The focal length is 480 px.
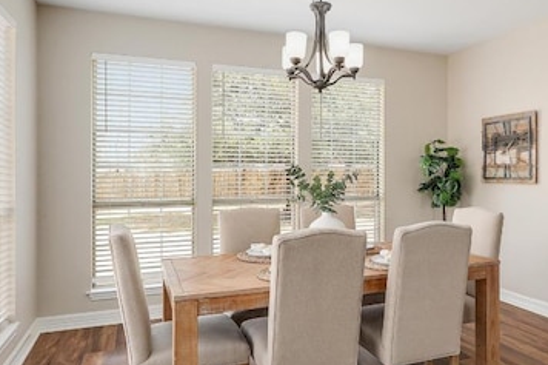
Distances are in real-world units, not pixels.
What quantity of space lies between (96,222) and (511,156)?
12.8 ft

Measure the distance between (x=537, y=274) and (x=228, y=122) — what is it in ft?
10.6

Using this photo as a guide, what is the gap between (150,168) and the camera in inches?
174

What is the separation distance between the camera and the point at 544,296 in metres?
4.13

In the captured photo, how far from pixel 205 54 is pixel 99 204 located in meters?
1.64

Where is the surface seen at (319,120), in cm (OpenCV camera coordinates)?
(48, -62, 489)

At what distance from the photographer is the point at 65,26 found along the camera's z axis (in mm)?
4246

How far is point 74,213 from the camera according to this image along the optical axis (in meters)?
4.24

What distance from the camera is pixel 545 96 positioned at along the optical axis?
13.4 feet

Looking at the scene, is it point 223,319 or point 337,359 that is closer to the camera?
point 337,359

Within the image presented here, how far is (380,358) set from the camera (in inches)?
92.4

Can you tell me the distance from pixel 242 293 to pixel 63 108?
9.18 feet

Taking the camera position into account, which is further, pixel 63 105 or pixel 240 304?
pixel 63 105

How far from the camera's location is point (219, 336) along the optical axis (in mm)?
2387

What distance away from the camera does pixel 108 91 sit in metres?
4.33

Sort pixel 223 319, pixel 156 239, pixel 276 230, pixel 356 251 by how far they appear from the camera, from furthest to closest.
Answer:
pixel 156 239, pixel 276 230, pixel 223 319, pixel 356 251

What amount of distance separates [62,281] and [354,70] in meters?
3.03

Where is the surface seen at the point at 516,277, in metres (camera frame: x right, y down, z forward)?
(2.41, 0.95, 4.48)

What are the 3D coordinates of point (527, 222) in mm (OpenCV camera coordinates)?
(2421, 383, 4329)

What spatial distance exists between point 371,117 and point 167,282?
3299 mm

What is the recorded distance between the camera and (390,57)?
514cm

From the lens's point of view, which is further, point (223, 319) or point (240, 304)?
point (223, 319)

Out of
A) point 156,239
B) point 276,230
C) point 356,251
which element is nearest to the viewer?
point 356,251
